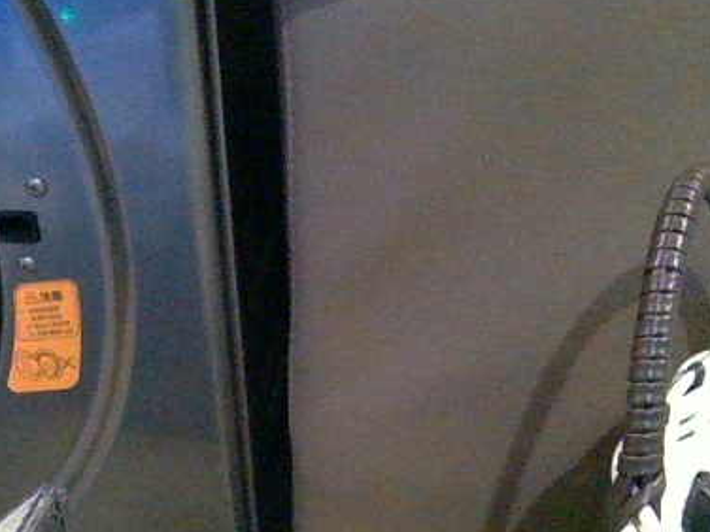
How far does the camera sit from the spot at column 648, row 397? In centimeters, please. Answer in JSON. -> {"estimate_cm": 21.7}
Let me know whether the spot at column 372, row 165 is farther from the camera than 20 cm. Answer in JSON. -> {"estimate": true}
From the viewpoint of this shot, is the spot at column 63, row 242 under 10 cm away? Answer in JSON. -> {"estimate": false}
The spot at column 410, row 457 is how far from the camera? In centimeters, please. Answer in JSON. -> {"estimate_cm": 38.6}
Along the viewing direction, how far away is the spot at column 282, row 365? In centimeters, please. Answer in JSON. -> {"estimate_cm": 39.1}
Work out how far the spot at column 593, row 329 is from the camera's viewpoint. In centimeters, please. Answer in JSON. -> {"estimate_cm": 35.0}
